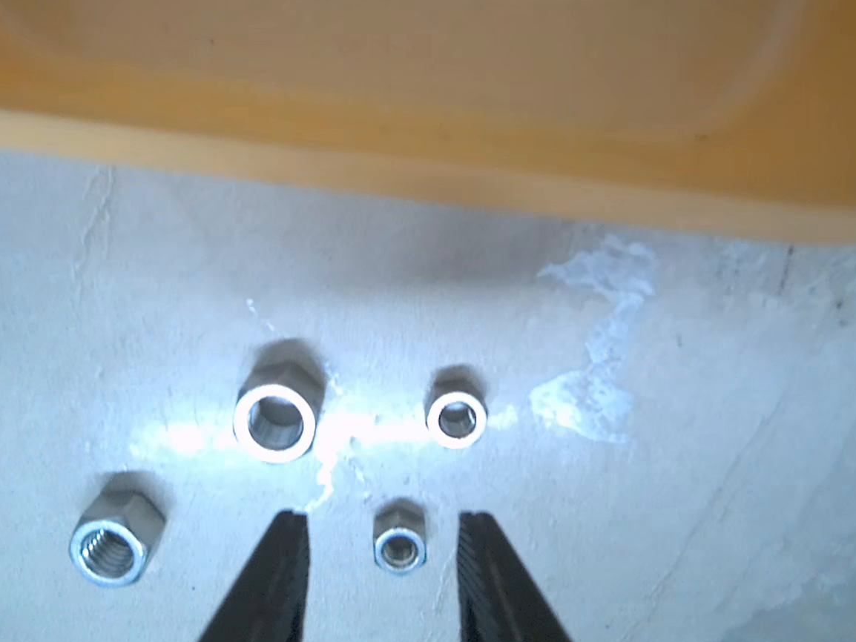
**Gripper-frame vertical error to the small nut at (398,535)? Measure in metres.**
down by 0.059

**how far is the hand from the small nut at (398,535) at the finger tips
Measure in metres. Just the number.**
0.074

